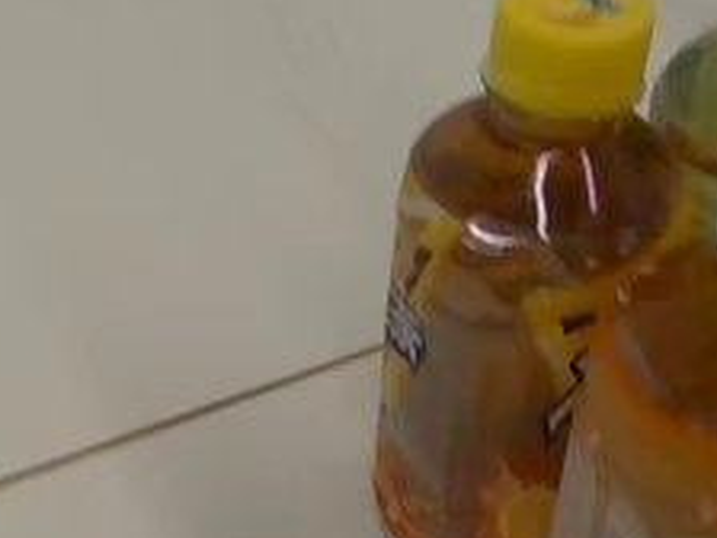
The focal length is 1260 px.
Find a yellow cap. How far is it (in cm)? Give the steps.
Pixel: (571, 36)
Edge pixels: (495, 27), (646, 55)
Apparent size = √((646 − 495)² + (55 − 27)²) = 154 px
Actual size ≈ 2.7 cm
Depth = focal length × actual size / apparent size = 1260 × 2.7 / 154 = 22.1 cm
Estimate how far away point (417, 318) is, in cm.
26.6
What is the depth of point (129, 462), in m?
0.369
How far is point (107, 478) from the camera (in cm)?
36.4
